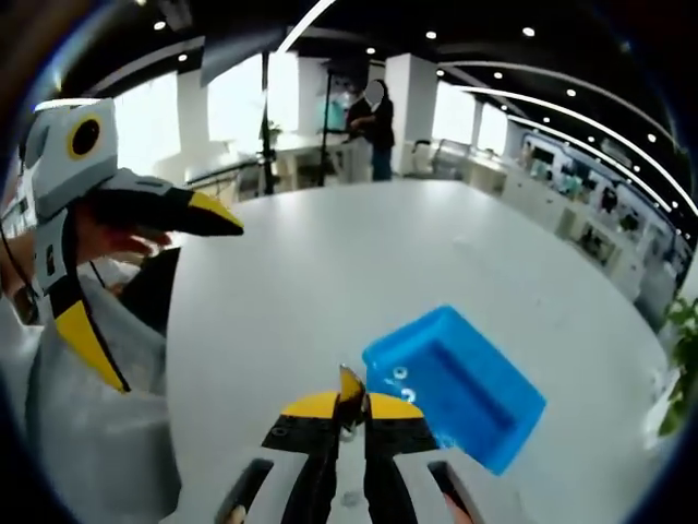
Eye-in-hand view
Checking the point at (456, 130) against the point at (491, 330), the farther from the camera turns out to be the point at (456, 130).
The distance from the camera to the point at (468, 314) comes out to 31.7 cm.
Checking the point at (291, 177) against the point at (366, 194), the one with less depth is the point at (366, 194).
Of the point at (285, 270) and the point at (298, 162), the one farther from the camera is the point at (298, 162).
